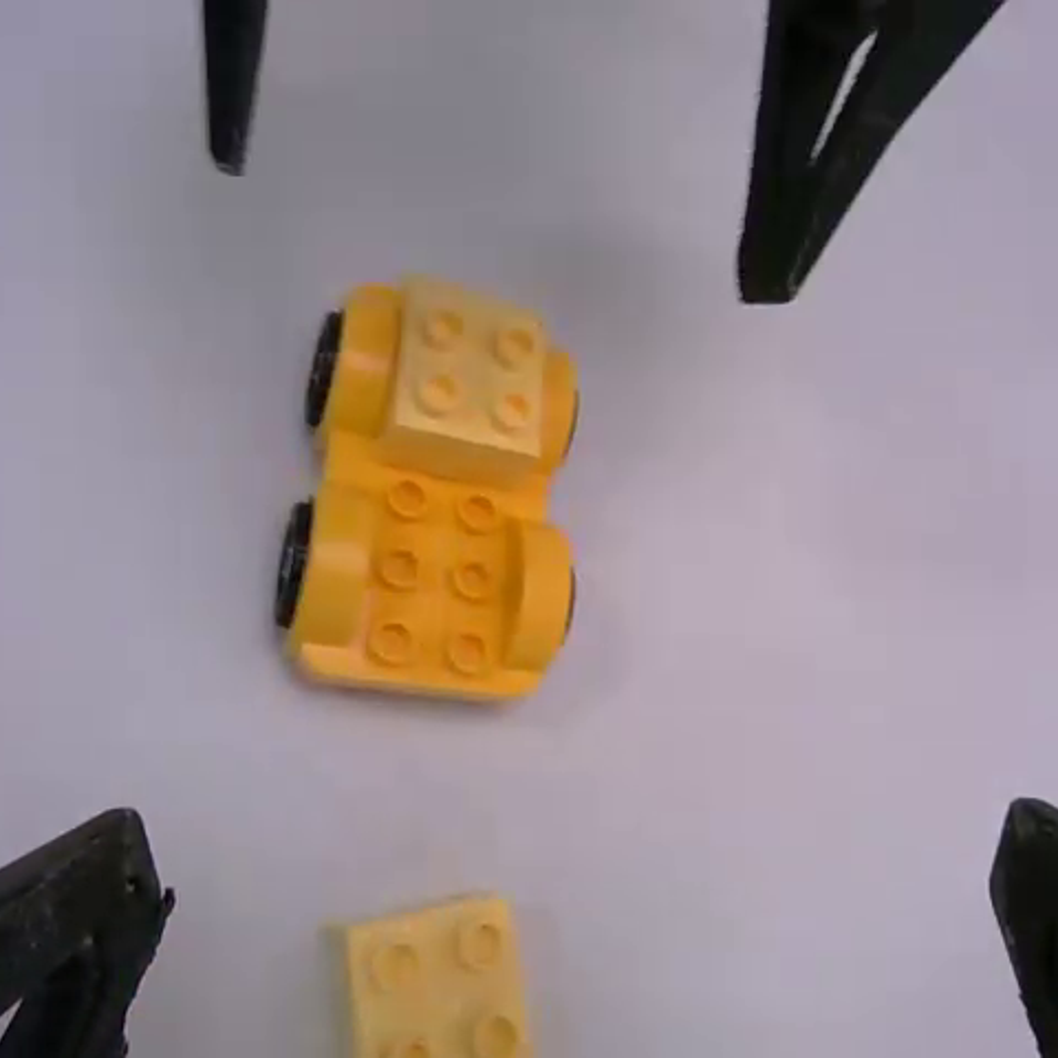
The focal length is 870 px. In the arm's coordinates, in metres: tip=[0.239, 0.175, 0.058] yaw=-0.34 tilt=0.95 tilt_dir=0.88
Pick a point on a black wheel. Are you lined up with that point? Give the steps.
Black wheel: at (300, 519)
Where the gripper would land if lowered straight down: (371, 884)
Error right in the picture ≈ -0.026 m
Error up in the picture ≈ 0.067 m
Picture right, in the arm's axes = (cos(yaw), sin(yaw)) = (cos(-0.34), sin(-0.34)) = (0.943, -0.333)
Picture up, in the arm's axes = (-sin(yaw), cos(yaw)) = (0.333, 0.943)
Move = error right × picture right + error up × picture up = -0.026 × (0.943, -0.333) + 0.067 × (0.333, 0.943) = (-0.002, 0.072) m
New position = tip + move = (0.239, 0.175) + (-0.002, 0.072) = (0.237, 0.247) m
Length of the move = √((-0.002)² + 0.072²) = 0.072 m
Lined up (within 0.02 m)? 0.072 ≥ 0.02, so no
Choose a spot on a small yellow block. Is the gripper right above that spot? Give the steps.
Small yellow block: at (433, 970)
Where the gripper would land if lowered straight down: (371, 884)
Error right in the picture ≈ 0.008 m
Error up in the picture ≈ -0.015 m
Picture right, in the arm's axes = (cos(yaw), sin(yaw)) = (cos(-0.34), sin(-0.34)) = (0.943, -0.333)
Picture up, in the arm's axes = (-sin(yaw), cos(yaw)) = (0.333, 0.943)
Move = error right × picture right + error up × picture up = 0.008 × (0.943, -0.333) + (-0.015) × (0.333, 0.943) = (0.003, -0.017) m
New position = tip + move = (0.239, 0.175) + (0.003, -0.017) = (0.242, 0.158) m
Length of the move = √(0.003² + (-0.017)²) = 0.017 m
Lined up (within 0.02 m)? 0.017 < 0.02, so yes
